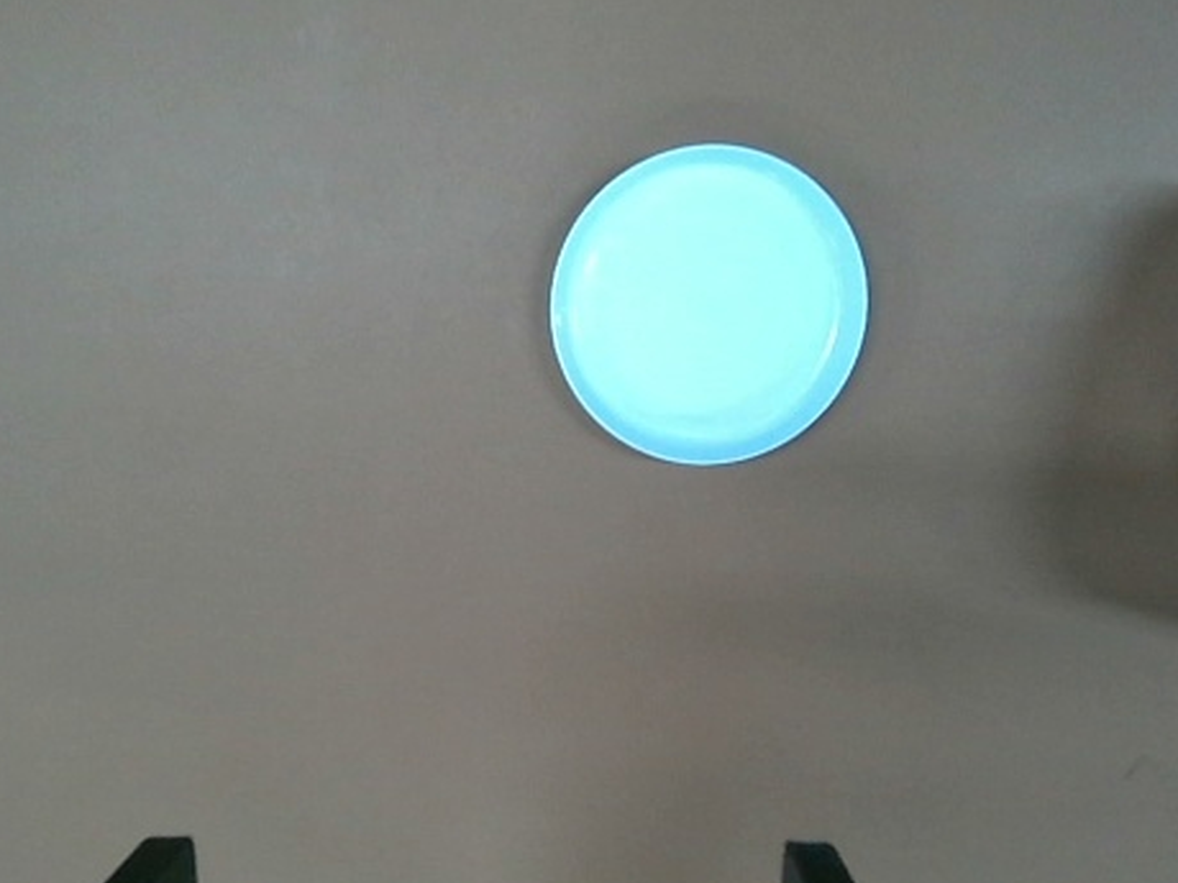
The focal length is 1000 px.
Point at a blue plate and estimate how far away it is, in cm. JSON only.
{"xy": [710, 275], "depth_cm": 59.3}
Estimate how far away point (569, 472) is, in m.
0.630
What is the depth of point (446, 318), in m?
0.615
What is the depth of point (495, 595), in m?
0.650
